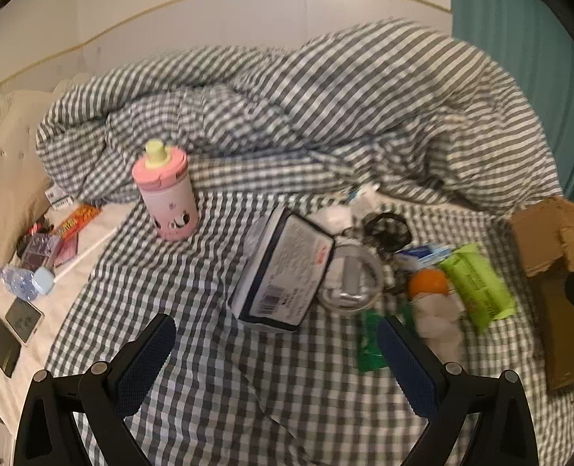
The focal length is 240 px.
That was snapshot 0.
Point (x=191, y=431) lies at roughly 171mm from the camera.
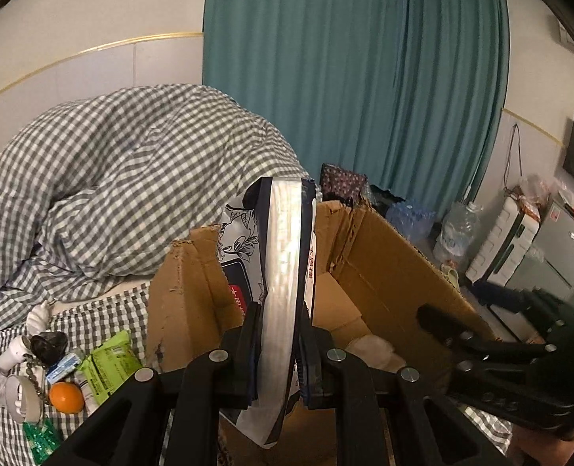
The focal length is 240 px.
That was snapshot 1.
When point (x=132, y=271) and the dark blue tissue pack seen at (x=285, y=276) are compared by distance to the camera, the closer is the dark blue tissue pack seen at (x=285, y=276).
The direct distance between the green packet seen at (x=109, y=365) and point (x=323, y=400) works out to 314mm.
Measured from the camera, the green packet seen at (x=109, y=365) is 220mm away.
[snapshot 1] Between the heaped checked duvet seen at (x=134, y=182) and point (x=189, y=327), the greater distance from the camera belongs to the heaped checked duvet seen at (x=134, y=182).
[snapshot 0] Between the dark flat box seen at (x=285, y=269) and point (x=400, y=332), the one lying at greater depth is the dark flat box seen at (x=285, y=269).
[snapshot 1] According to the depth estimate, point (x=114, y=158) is 331mm from the camera.
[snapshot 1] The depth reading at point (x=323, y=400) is 62mm.
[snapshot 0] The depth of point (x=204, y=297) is 290mm.
